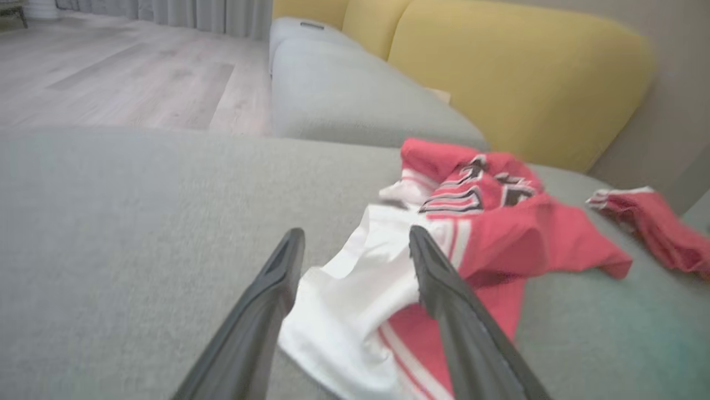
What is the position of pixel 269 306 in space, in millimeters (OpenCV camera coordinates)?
(-23, 26, 73)

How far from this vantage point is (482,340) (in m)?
0.06

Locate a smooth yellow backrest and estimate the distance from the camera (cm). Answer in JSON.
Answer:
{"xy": [527, 73], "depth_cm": 69.7}

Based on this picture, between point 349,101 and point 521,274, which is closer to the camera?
point 521,274

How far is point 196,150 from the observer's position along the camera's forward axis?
30.4cm

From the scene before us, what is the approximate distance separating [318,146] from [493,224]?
0.27 meters

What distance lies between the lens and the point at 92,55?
5.169 ft

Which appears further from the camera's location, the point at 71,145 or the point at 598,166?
the point at 598,166

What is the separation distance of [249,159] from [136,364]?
0.735 feet

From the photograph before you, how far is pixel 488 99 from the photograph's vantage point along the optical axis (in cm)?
81.6

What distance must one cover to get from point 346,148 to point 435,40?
3.247 feet

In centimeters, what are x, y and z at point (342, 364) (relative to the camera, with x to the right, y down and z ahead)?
(-0.6, 8.1, 14.2)

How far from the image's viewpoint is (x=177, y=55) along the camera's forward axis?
1.92 meters

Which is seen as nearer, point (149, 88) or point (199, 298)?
point (199, 298)

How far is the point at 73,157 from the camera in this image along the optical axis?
0.837 feet

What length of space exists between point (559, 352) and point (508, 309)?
0.197 ft

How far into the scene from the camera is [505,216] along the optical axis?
0.18 m

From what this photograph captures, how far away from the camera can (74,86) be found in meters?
1.19
